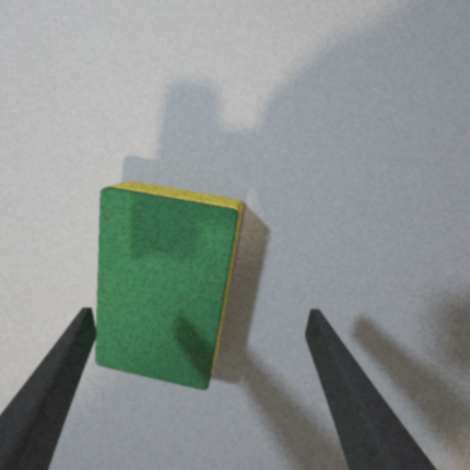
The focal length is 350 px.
Input: how far is the sponge in front of gripper along the direction its pointing
Output: Approximately 4.2 centimeters.
Input: Could you estimate how far point (259,278) is from the fingertips of the gripper?
Output: Approximately 7.4 centimeters.
Input: How far across, left or right, is the sponge from the jaws?
Output: 1.9 centimeters to the left.
Input: Should the jaws be shifted right to match up with point (373,354)? Yes or no?
Output: Yes.
Input: How far in the gripper's pointing direction does point (373,354) lie beyond the fingertips?
Output: Approximately 4.2 centimeters.
Input: Find the left/right offset of point (74,239) relative to the tips of the gripper.
Output: 7.7 centimeters to the left.
Input: how far do I still have to push forward to be even with point (74,239)
Output: Approximately 8.6 centimeters.
